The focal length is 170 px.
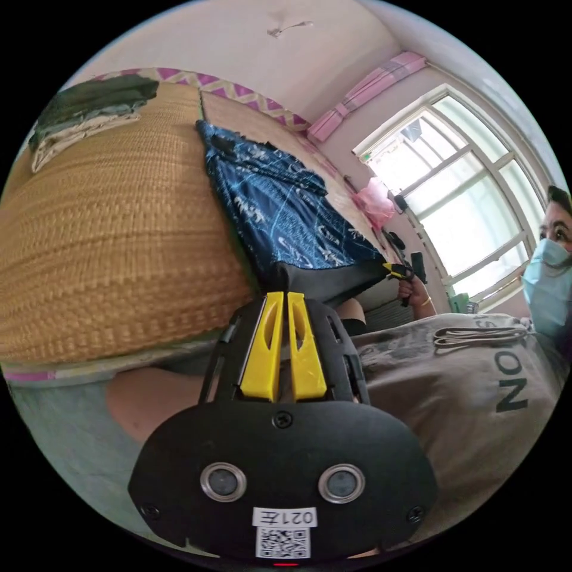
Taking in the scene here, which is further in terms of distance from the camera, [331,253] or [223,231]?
[331,253]

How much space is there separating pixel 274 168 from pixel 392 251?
122.9cm

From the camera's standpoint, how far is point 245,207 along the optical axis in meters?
0.316

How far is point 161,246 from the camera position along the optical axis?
0.626ft

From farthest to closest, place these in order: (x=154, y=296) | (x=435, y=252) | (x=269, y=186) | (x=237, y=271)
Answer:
(x=435, y=252)
(x=269, y=186)
(x=237, y=271)
(x=154, y=296)

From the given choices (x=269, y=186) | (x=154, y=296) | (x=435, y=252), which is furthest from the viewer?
(x=435, y=252)

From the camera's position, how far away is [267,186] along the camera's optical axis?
0.452 metres

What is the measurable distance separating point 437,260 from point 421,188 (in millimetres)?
782

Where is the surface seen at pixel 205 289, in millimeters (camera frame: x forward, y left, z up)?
(213, 116, 1)

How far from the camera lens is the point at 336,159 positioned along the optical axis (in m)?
1.609

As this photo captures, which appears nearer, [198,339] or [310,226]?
[198,339]

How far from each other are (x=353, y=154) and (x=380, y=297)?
65.12 inches

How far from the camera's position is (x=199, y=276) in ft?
0.706

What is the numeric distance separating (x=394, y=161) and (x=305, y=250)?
6.571ft

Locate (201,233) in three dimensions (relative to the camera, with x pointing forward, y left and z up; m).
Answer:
(0.244, 0.146, 0.093)

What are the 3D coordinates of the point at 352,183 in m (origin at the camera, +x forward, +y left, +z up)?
(1.575, -0.698, 1.187)

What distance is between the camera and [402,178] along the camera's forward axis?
4.408 ft

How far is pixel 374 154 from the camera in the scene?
1422mm

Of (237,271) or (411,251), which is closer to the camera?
(237,271)

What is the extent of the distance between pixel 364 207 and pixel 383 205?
174mm

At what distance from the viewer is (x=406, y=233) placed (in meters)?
1.377

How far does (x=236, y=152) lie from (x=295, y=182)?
24.7 centimetres

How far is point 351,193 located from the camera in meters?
1.339
